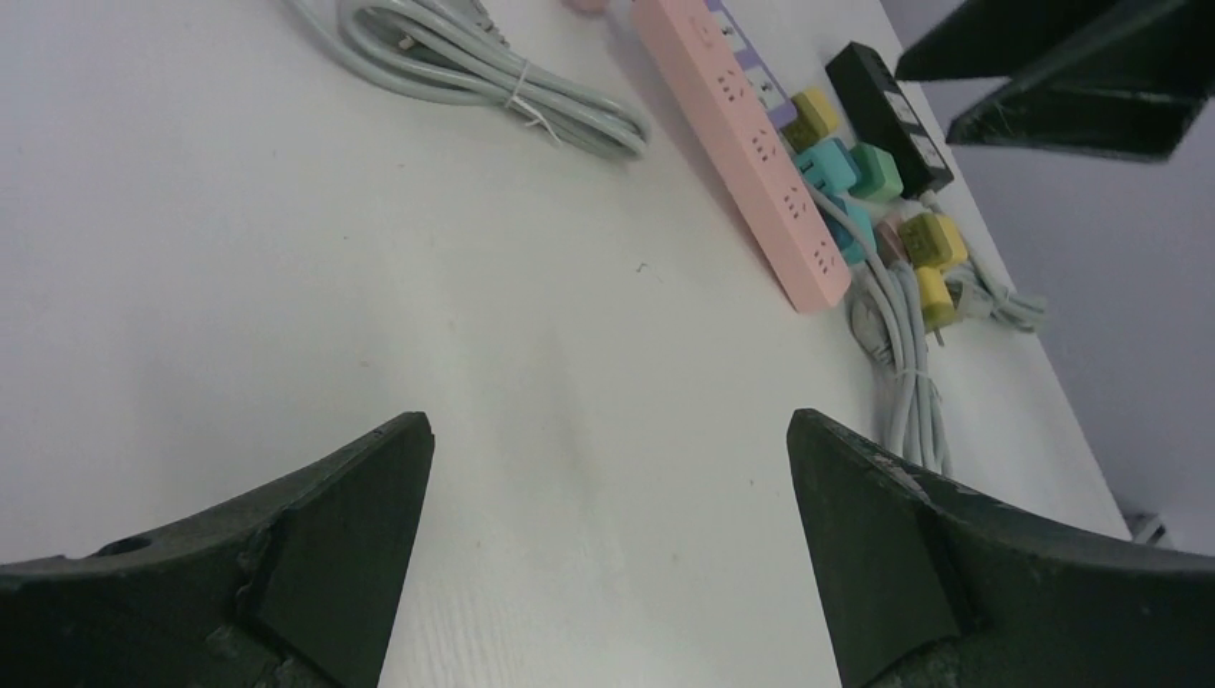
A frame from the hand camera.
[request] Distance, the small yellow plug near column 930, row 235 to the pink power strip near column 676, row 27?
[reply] 10in
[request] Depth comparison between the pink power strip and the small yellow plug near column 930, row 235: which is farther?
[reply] the small yellow plug
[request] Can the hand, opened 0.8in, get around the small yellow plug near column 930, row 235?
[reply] no
